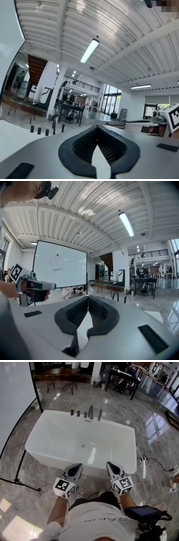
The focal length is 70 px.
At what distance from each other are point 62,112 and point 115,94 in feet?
14.467

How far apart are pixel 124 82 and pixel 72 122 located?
360.4 centimetres

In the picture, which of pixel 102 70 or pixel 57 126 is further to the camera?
pixel 102 70

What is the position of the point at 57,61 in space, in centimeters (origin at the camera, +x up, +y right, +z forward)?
(140.7, -159.7, 312.8)

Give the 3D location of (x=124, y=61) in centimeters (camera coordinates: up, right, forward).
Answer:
(107.3, 128.7, 227.0)

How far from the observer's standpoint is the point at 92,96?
5.766 metres

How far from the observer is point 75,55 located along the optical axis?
2.767 meters

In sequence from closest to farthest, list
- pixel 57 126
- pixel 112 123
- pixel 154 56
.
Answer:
pixel 154 56, pixel 57 126, pixel 112 123

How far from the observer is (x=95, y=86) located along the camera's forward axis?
19.414ft

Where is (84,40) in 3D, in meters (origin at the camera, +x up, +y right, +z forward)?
(1.543, -0.189, 1.917)

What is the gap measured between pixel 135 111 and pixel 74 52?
17.693 ft

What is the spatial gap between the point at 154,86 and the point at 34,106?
6.629 m

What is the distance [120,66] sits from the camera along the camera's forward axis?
265.1 centimetres

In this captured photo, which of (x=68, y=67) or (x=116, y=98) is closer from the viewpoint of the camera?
(x=68, y=67)

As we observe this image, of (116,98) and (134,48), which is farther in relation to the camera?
(116,98)

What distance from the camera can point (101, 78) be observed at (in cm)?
400.0

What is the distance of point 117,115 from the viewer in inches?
207.86

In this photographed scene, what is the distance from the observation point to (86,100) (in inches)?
220.73

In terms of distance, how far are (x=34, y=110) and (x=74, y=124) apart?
1.957 m

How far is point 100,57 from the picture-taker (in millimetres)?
2499

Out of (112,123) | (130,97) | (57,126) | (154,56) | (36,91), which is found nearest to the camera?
(154,56)

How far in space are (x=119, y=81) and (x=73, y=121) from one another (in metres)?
3.568

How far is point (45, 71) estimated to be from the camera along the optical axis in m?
3.149
